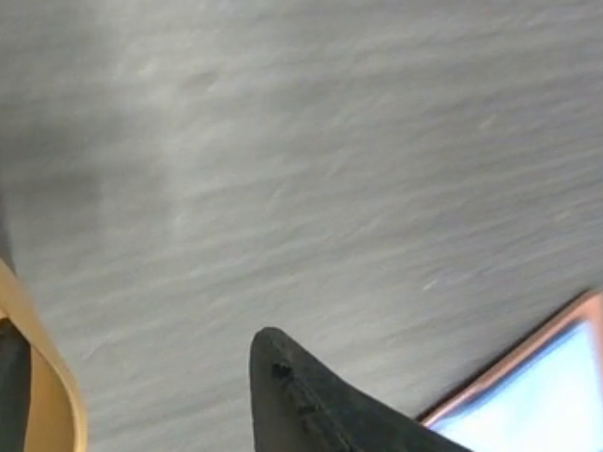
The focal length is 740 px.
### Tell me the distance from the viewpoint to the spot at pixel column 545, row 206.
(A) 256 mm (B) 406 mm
A

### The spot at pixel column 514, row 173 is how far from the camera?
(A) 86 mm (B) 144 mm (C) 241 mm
C

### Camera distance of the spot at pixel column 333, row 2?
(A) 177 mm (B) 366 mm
A

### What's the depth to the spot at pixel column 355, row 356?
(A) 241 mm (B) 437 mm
A

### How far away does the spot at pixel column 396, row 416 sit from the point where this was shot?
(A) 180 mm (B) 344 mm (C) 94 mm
C

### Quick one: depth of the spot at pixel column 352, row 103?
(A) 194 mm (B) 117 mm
A

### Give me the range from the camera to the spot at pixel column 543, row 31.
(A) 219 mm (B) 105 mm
A

